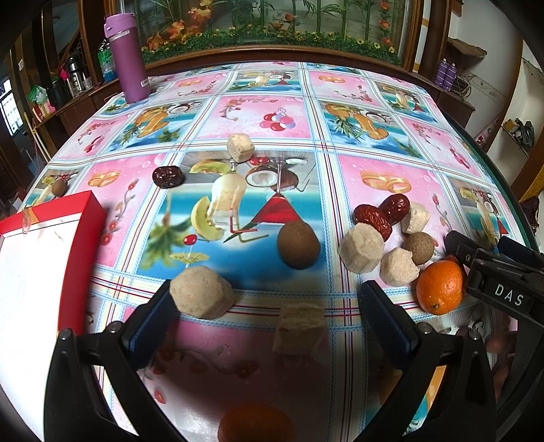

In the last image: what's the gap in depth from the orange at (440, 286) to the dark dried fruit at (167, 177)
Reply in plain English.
Approximately 67 millimetres.

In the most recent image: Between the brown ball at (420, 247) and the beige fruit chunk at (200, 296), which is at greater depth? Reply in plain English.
The brown ball.

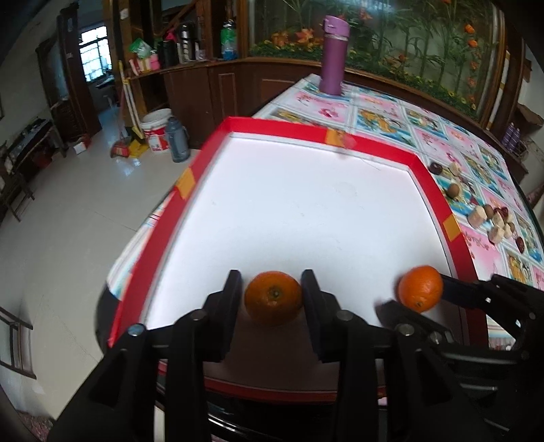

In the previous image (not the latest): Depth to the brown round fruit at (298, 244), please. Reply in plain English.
Maybe 109 millimetres.

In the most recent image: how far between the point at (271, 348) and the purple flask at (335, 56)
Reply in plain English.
It's about 569 millimetres.

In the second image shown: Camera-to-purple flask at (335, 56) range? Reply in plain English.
Its depth is about 368 millimetres.

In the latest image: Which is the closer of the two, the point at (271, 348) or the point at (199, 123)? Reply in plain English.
Going with the point at (271, 348).

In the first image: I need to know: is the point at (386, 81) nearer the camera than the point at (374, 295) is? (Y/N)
N.

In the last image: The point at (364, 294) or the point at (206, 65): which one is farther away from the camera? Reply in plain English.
The point at (206, 65).

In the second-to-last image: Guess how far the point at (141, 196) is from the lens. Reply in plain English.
About 155 millimetres.

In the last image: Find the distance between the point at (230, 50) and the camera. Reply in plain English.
About 1002 millimetres.

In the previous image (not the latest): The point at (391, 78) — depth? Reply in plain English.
The camera is 352 millimetres from the point at (391, 78).

